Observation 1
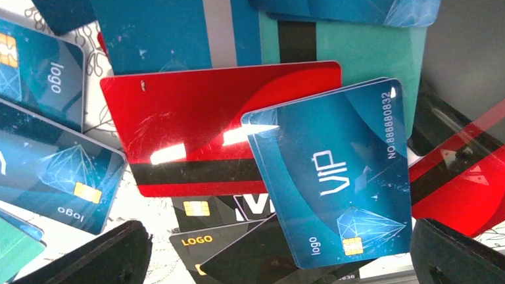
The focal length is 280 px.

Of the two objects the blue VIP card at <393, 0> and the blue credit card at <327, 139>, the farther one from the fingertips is the blue VIP card.
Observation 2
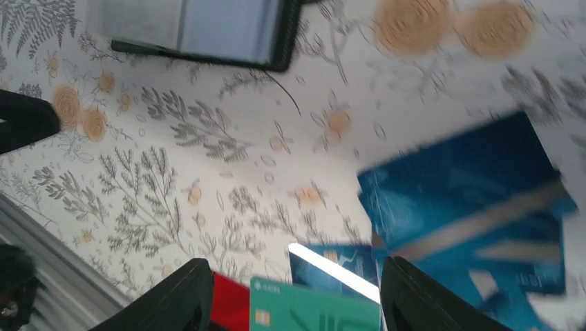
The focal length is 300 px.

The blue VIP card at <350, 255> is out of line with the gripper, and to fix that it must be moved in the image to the left.
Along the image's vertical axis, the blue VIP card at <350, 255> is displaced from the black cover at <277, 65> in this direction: down.
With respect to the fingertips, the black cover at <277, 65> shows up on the left side of the frame.
